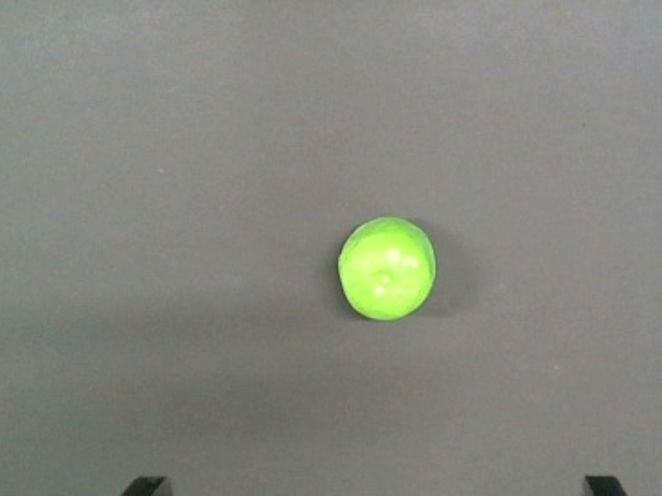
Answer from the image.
**Question:** Which of the spot at pixel x=98, y=466 and the apple at x=387, y=270 is at the front, depth-wise? Answer in a sentence.
**Answer:** Of the spot at pixel x=98, y=466 and the apple at x=387, y=270, the one in front from the camera's view is the apple at x=387, y=270.

**Question:** Camera-to-spot at pixel x=545, y=261 range in inches? No need to be exact. Answer in a sentence.
**Answer:** In camera coordinates, the spot at pixel x=545, y=261 has a depth of 22 inches.

**Question:** distance camera the spot at pixel x=38, y=371
Give it in inches. No need to be exact. Answer in a sentence.
**Answer:** Measured from the camera, the spot at pixel x=38, y=371 is 25 inches away.

